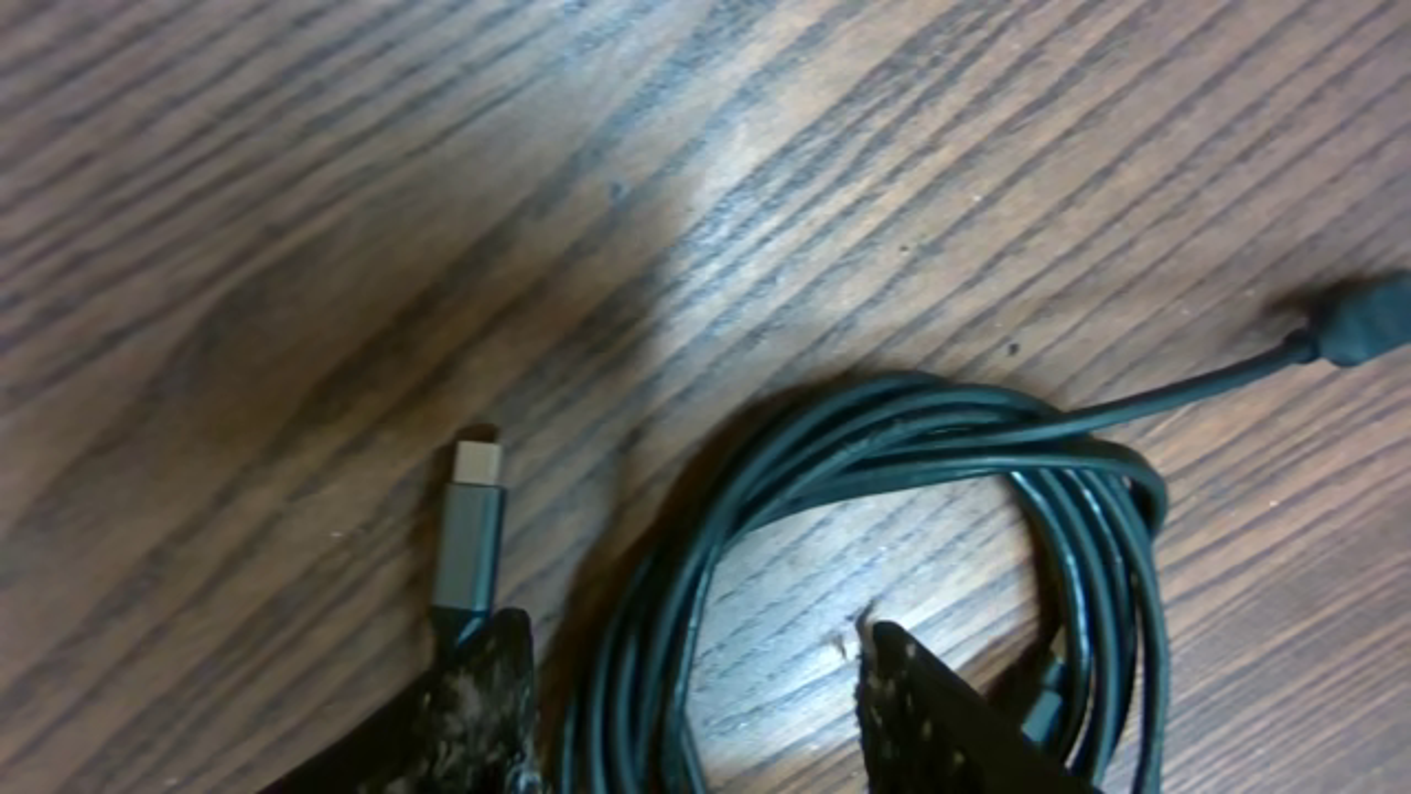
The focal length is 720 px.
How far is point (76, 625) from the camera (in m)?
0.123
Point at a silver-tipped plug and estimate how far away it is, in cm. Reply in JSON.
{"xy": [470, 519], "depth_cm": 12.6}
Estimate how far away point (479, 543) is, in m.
0.126
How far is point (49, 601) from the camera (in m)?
0.121
